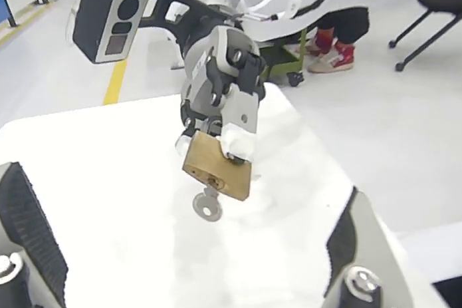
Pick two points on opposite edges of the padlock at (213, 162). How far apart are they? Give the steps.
Real size ≈ 4.5 cm
Opposite edges: (189, 149), (250, 183)
Apparent size = √((250 - 189)² + (183 - 149)²) = 70 px
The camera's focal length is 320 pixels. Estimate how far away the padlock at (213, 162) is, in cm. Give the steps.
Depth = focal length × real size / apparent size = 320 × 4.5 / 70 = 20.6 cm
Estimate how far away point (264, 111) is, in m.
0.603
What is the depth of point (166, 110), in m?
0.643
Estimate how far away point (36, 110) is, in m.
2.085
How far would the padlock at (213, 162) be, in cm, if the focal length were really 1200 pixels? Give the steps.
Depth = focal length × real size / apparent size = 1200 × 4.5 / 70 = 77.1 cm
